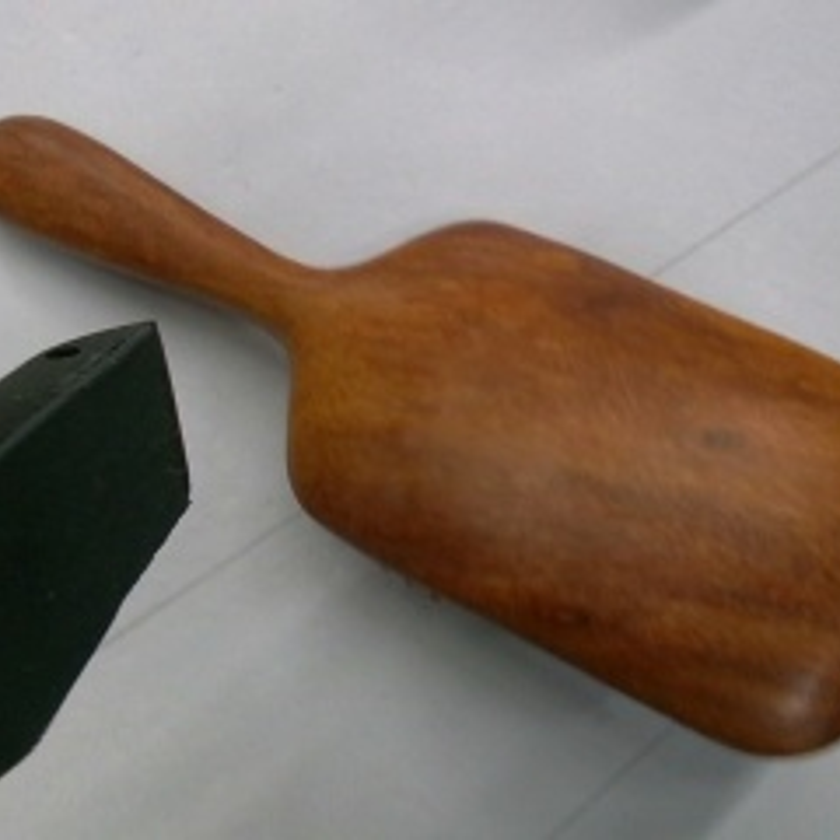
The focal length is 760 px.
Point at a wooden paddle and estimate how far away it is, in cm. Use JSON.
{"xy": [596, 456], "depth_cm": 14.7}
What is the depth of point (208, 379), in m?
0.190
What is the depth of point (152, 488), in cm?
8.4
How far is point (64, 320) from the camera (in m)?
0.190
